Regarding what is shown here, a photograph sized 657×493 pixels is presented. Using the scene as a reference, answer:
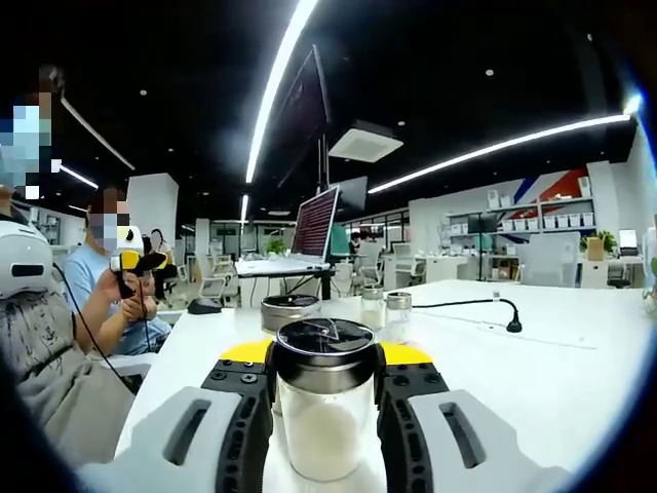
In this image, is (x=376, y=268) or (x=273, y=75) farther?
(x=376, y=268)

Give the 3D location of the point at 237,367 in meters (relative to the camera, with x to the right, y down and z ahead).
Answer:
(-0.036, 0.050, 0.073)

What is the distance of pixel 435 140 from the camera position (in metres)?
2.936

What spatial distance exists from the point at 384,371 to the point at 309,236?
2.249 feet

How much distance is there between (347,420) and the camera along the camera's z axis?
8.5cm

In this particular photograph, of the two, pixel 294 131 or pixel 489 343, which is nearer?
pixel 489 343

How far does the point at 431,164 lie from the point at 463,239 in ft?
6.257

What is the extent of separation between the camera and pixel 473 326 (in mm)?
354

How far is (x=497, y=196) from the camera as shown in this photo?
368.9 centimetres

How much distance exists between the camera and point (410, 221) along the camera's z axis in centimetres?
507.6

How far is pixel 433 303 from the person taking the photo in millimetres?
582

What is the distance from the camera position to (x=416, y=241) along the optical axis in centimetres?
495.9

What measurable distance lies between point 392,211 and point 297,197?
2387 mm

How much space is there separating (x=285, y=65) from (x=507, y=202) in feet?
16.176

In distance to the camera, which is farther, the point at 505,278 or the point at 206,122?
the point at 505,278

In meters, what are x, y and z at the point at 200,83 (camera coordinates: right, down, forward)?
(-1.440, -1.858, 1.642)

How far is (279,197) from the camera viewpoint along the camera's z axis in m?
5.183

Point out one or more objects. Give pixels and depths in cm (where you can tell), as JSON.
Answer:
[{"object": "white tabletop", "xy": [534, 359]}, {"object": "dark metal lid", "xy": [326, 371], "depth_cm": 8.5}]
